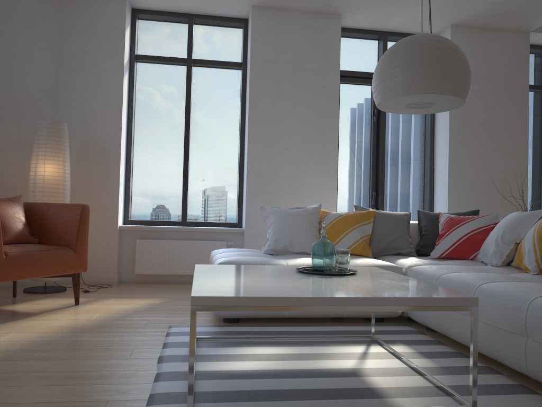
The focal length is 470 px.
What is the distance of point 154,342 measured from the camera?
2.68m

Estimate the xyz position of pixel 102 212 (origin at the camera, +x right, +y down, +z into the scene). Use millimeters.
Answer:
(-1710, 94, 4776)

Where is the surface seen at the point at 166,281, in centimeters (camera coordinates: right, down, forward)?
(-111, 82, 498)

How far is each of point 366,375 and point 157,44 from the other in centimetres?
447

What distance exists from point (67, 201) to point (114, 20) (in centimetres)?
195

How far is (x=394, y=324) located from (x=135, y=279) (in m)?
2.81

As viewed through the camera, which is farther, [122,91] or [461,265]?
[122,91]

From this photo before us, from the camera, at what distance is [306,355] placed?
246 centimetres

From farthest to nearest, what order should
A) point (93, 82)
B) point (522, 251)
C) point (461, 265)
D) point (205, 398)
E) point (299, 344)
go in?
point (93, 82), point (461, 265), point (522, 251), point (299, 344), point (205, 398)

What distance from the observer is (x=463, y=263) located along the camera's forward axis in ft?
11.5

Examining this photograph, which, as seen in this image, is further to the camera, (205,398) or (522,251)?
(522,251)

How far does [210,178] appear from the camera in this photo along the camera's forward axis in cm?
541

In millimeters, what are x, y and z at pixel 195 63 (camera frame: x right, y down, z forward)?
(-860, -1590, 5351)

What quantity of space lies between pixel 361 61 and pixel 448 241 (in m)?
2.81

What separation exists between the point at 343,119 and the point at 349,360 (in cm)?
377

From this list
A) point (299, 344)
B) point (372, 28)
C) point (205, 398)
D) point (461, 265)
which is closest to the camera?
point (205, 398)

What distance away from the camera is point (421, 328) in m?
3.22

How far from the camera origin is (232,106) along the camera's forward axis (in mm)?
5464

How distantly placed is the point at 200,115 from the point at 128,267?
1878 millimetres

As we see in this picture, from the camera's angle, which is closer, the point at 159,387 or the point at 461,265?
the point at 159,387

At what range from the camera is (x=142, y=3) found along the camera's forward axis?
16.7ft

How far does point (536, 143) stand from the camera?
19.8ft

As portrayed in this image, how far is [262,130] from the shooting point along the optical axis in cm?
504
